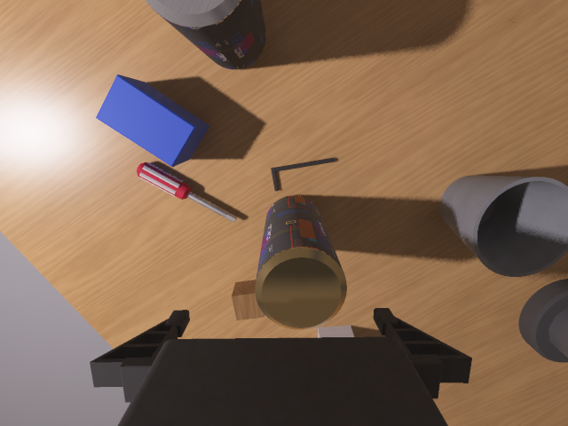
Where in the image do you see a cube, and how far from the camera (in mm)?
(246, 301), 300 mm

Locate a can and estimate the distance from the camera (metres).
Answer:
(298, 267), 0.173 metres

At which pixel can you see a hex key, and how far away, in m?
(296, 166), 0.288 m

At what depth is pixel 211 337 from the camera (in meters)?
0.344

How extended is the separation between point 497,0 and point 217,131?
0.829ft

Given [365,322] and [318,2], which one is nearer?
[318,2]

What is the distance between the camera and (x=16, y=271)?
1.107 metres

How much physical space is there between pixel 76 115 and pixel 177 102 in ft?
0.297

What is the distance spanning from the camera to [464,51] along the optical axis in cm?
26.5

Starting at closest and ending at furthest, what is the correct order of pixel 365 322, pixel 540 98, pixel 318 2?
pixel 318 2
pixel 540 98
pixel 365 322

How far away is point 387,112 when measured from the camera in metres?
0.278

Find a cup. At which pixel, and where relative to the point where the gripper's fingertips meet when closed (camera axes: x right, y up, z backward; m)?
(510, 221), offset (0.203, 0.048, -0.108)

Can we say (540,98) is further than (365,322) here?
No

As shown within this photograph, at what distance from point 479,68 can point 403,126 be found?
7.6 cm

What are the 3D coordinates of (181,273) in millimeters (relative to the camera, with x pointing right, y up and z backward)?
(-104, -62, -322)

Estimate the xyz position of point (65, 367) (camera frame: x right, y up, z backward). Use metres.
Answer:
(-0.848, -0.600, -1.225)

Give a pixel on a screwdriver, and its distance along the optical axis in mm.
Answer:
[177,187], 282 mm

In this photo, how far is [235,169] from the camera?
0.958 ft

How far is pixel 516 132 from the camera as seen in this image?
0.932 ft

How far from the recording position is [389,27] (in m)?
0.260

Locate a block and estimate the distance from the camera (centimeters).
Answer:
(152, 120), 23.2 centimeters

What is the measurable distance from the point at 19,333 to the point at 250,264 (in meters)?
1.345

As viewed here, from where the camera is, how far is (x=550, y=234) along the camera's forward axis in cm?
24.7
